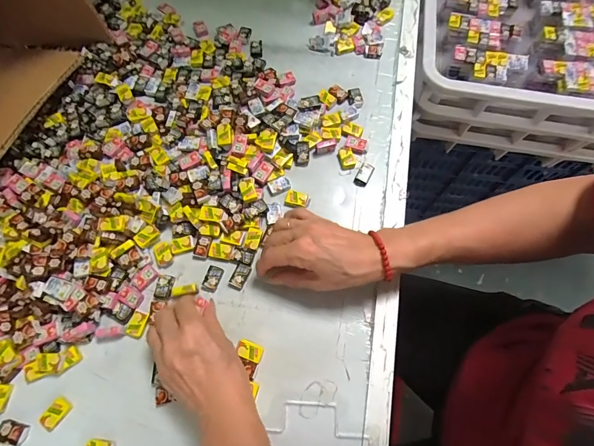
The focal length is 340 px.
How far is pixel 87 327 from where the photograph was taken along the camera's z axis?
34.7 centimetres

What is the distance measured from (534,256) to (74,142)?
0.541 m

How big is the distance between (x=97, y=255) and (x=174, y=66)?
290mm

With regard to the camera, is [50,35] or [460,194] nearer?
[50,35]

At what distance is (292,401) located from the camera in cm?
33.7

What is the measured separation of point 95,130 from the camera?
17.73 inches

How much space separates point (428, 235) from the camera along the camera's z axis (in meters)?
0.317

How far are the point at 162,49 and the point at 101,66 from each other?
9.0cm

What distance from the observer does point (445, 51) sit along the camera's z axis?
61.1 centimetres

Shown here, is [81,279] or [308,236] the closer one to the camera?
[308,236]

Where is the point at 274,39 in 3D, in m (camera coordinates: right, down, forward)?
(-0.034, -0.280, 0.515)

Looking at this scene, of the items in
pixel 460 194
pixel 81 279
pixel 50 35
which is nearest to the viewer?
pixel 81 279

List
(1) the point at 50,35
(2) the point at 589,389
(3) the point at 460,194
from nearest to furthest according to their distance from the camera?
1. (2) the point at 589,389
2. (1) the point at 50,35
3. (3) the point at 460,194

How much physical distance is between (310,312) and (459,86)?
42.8cm

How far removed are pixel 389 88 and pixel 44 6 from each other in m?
0.470

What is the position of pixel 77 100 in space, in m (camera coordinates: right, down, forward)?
(-0.297, -0.165, 0.456)

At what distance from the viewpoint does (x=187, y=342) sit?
288 mm

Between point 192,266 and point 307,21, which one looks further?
point 307,21

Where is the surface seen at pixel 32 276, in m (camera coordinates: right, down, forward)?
(-0.276, 0.055, 0.353)

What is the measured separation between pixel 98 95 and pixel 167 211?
0.202 metres

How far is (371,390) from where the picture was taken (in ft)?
1.111

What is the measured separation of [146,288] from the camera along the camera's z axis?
38.0 cm

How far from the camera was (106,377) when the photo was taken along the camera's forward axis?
35.5 cm
